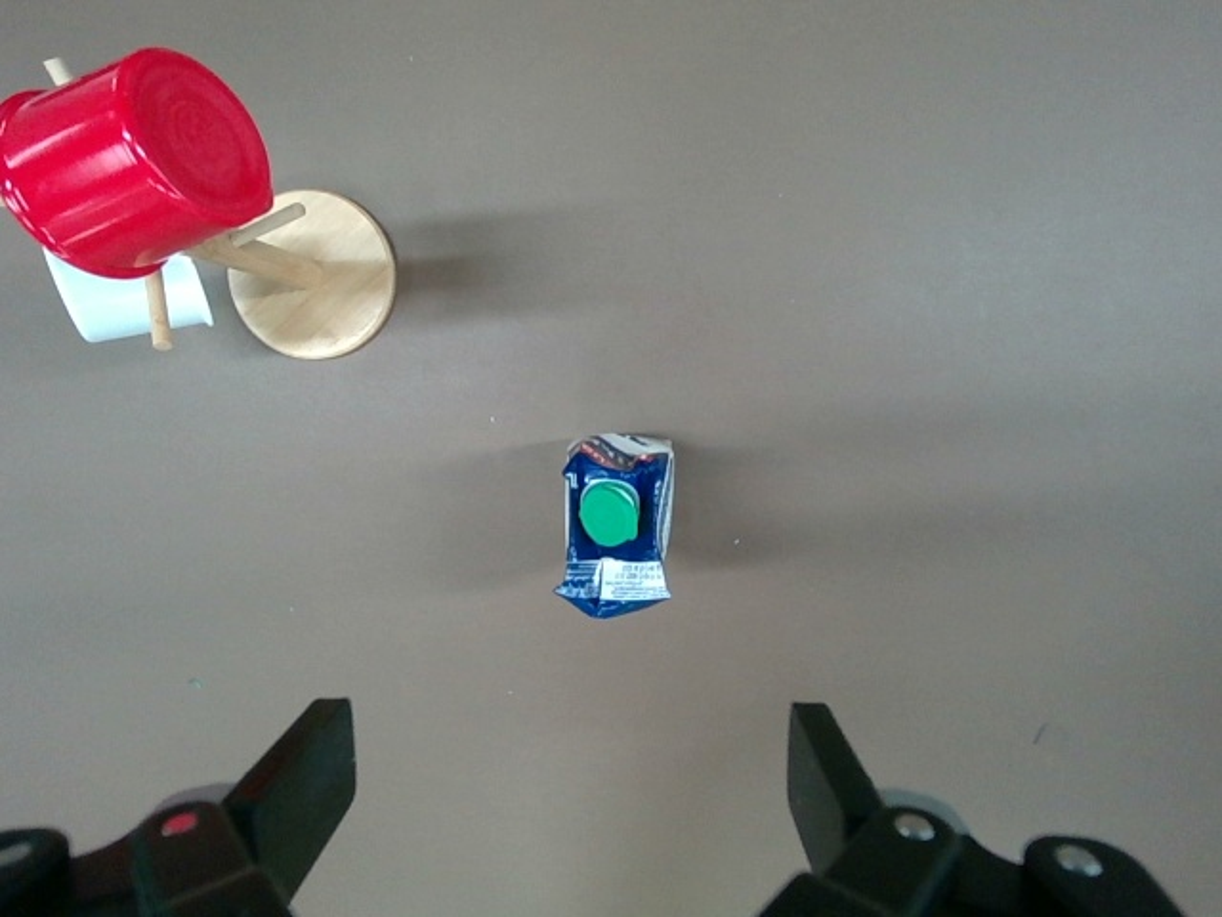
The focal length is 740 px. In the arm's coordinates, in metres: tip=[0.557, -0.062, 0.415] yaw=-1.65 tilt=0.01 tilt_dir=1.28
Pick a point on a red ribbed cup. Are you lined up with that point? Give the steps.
Red ribbed cup: at (136, 163)
Going straight down, the gripper lands at: (603, 547)
Offset right in the picture ~ -0.160 m
Offset up in the picture ~ 0.166 m
Picture right, in the arm's axes = (cos(yaw), sin(yaw)) = (cos(-1.65), sin(-1.65)) = (-0.079, -0.997)
Picture up, in the arm's axes = (-sin(yaw), cos(yaw)) = (0.997, -0.079)
Move = offset right * picture right + offset up * picture up = -0.160 * (-0.079, -0.997) + 0.166 * (0.997, -0.079) = (0.178, 0.146) m
Target = tip + move = (0.557, -0.062) + (0.178, 0.146) = (0.735, 0.084) m
Distance to move = sqrt(0.178**2 + 0.146**2) = 0.230 m
Lined up (within 0.02 m)? 0.230 >= 0.02, so no
